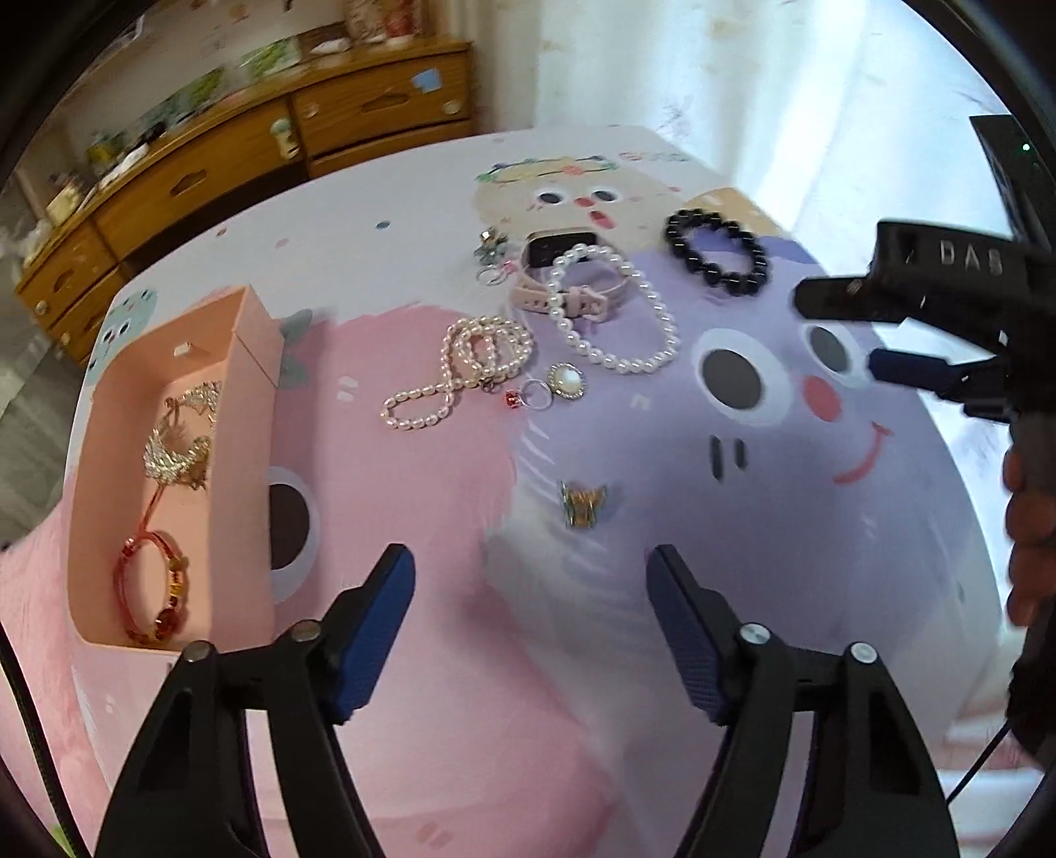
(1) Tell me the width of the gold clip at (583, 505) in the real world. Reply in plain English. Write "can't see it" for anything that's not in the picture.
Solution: I'd put it at 0.7 inches.
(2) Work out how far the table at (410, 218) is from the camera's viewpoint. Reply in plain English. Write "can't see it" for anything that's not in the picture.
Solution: The camera is 10.2 inches from the table at (410, 218).
